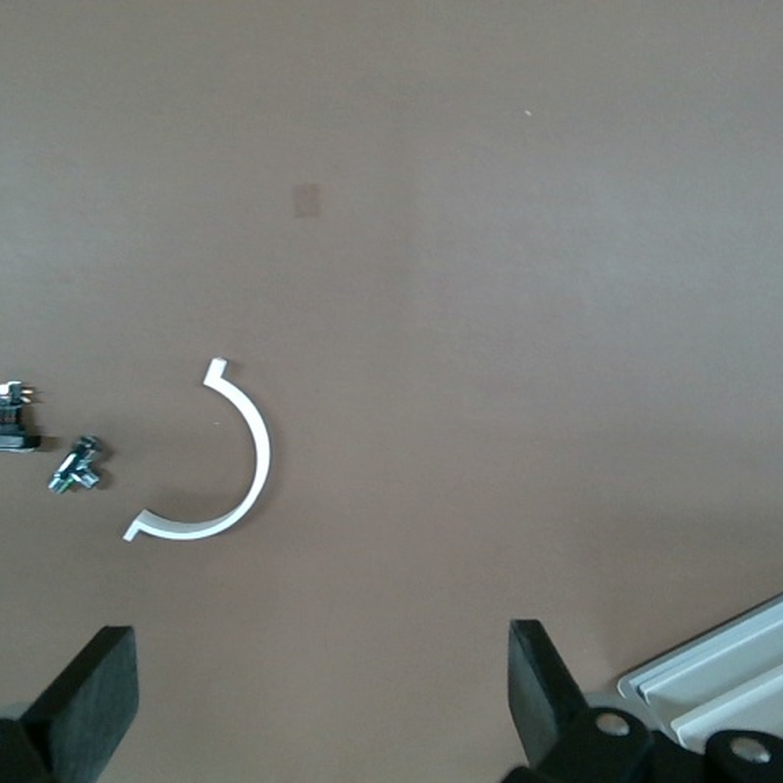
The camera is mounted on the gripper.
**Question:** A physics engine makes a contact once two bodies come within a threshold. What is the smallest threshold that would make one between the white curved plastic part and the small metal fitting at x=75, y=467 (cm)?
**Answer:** 4.8

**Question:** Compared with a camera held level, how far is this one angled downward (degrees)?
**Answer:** 82

